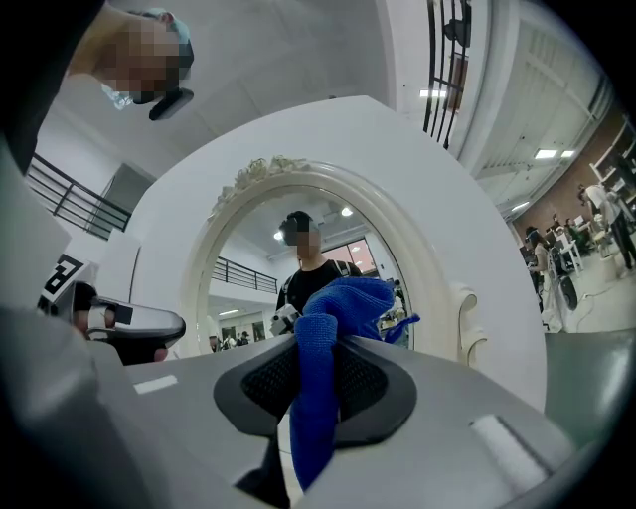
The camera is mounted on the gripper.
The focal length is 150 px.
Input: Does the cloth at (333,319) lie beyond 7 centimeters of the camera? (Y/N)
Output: Y
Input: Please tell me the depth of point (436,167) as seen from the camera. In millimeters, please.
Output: 256 millimeters
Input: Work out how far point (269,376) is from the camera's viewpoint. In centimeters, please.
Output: 6.3 centimeters
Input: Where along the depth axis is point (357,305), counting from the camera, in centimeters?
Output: 10.0 centimeters
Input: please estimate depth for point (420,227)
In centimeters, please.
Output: 18.6 centimeters
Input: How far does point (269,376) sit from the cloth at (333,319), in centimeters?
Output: 4.9 centimeters
